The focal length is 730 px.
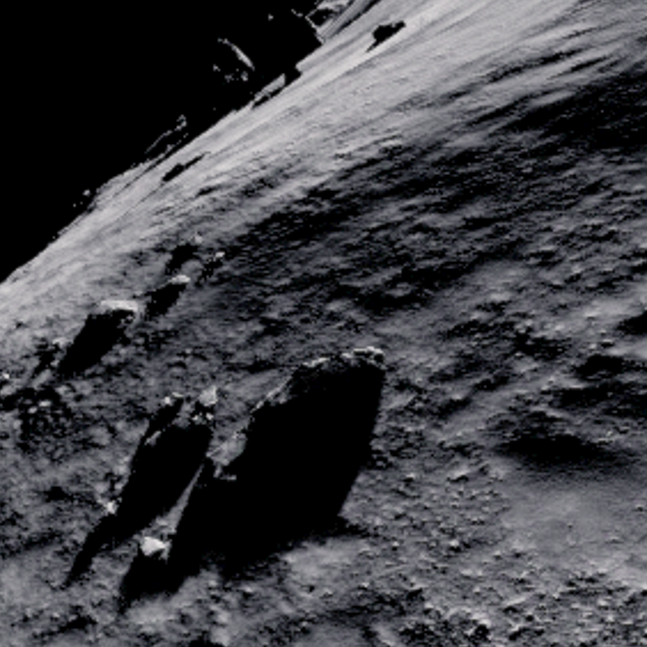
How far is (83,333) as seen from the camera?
58.8 ft

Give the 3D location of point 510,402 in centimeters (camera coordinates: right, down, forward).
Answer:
(195, 84, 873)

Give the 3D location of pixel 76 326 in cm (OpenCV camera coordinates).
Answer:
(-661, 9, 1867)

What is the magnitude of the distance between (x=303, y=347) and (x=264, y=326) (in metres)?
1.47

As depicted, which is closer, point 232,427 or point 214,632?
point 214,632

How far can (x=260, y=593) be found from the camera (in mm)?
8305

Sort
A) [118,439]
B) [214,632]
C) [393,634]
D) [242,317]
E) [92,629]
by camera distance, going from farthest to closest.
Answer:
[242,317]
[118,439]
[92,629]
[214,632]
[393,634]

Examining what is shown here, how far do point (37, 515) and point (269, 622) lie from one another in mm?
5764

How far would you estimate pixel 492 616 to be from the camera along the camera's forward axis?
22.6 ft

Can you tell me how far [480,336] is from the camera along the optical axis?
390 inches

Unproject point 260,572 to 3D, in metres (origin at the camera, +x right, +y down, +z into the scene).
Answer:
(-0.79, 2.80, 8.55)

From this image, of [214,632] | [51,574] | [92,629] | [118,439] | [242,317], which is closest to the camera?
[214,632]

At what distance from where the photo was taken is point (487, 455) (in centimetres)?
831

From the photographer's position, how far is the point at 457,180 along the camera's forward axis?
545 inches

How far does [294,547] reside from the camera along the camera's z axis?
8.62 metres

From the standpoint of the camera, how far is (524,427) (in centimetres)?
835

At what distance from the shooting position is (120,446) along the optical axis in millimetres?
12415

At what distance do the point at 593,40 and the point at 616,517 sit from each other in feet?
38.3

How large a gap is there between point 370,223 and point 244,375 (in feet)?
13.3

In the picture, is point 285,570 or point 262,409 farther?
point 262,409

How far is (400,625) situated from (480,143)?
32.4 ft

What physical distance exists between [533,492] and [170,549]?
180 inches

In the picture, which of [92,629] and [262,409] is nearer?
[92,629]
